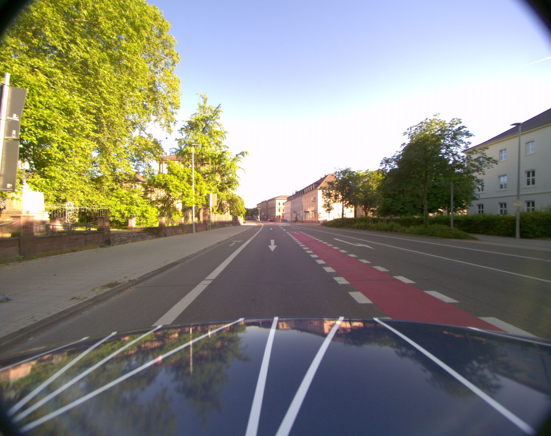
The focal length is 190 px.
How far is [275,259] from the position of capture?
775cm

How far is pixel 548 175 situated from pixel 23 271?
46.0 metres

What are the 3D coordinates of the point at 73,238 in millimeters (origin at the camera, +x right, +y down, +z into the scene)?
(-8277, 763, 7896)

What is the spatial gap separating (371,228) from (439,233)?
8985 millimetres

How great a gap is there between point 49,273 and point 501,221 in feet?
87.1

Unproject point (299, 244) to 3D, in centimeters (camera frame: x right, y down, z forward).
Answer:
(138, 149, 1162)

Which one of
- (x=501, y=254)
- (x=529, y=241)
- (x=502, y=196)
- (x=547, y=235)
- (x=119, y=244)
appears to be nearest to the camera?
(x=501, y=254)

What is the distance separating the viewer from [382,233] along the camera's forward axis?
2039 centimetres

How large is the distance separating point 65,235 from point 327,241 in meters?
14.0

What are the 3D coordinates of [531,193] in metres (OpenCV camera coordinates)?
(33.83, -3.48, 25.72)

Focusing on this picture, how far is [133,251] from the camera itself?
904 cm

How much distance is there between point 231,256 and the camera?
338 inches

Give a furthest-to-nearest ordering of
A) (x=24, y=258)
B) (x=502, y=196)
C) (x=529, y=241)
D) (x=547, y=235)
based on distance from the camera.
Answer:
(x=502, y=196) > (x=547, y=235) > (x=529, y=241) > (x=24, y=258)

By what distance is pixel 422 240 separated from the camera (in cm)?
1396

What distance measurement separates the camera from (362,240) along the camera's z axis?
13.8 meters

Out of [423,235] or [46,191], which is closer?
[46,191]

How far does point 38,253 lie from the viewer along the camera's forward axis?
22.2ft

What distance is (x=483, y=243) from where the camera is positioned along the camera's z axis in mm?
12563

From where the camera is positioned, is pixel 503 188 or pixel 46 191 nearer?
pixel 46 191

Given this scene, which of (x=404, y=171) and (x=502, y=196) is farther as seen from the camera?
(x=502, y=196)

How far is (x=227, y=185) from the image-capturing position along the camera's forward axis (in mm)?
31052

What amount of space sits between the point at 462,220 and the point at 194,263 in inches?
930

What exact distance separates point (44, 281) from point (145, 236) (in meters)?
9.04
